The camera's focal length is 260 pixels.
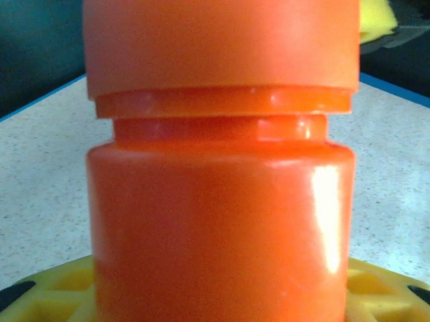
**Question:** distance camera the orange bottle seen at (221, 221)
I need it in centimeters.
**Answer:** roughly 4.4 centimeters

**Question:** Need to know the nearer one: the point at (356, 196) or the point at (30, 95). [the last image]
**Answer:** the point at (356, 196)

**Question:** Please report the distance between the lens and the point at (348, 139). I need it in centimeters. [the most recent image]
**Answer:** roughly 44.2 centimeters

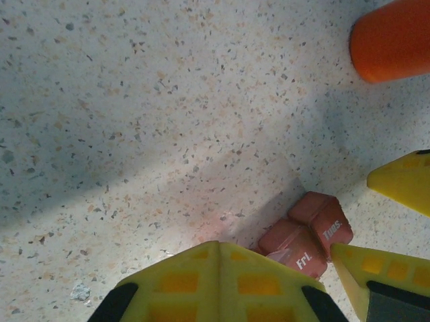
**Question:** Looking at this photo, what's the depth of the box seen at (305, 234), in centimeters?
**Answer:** roughly 15.7 centimeters

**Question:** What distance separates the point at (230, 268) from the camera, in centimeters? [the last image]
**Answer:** roughly 6.8 centimeters

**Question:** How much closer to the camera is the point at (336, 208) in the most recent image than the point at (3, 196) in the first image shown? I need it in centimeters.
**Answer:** 17.3 centimeters

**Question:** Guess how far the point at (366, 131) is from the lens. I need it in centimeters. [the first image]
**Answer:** roughly 45.8 centimeters

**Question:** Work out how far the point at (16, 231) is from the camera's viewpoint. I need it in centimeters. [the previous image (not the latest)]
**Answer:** roughly 31.1 centimeters

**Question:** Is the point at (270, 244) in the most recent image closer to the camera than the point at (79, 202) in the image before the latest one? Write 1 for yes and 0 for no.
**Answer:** 1

